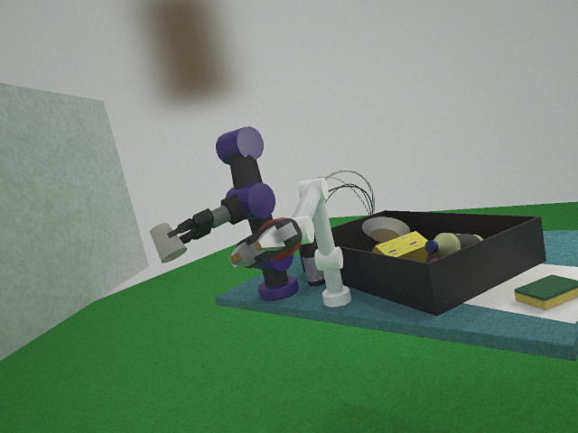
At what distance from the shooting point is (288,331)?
2834mm

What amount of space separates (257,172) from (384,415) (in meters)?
1.301

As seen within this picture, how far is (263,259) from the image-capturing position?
0.680 metres

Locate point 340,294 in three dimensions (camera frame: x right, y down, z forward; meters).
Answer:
(0.133, 0.200, 1.034)

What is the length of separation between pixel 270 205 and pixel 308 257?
23.7 cm

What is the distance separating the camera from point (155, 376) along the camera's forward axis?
102.15 inches

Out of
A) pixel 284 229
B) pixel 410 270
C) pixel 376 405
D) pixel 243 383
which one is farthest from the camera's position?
pixel 243 383

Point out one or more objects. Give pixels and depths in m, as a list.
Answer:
- sponge [547, 291]: 0.821 m
- plate [385, 228]: 1.179 m
- bottle [310, 265]: 1.227 m
- cup [167, 243]: 0.964 m

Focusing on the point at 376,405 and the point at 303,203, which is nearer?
the point at 303,203

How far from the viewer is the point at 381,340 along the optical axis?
7.985 feet

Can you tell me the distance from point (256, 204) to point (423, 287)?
452 mm

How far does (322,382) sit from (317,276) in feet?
3.757

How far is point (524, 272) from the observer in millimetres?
1003

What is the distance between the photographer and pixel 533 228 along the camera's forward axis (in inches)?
40.05

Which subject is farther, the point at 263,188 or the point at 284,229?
the point at 263,188

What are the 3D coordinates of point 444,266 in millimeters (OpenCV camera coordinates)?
(340, 109, 881)

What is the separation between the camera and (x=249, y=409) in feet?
6.688

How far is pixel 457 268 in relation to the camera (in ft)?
2.950
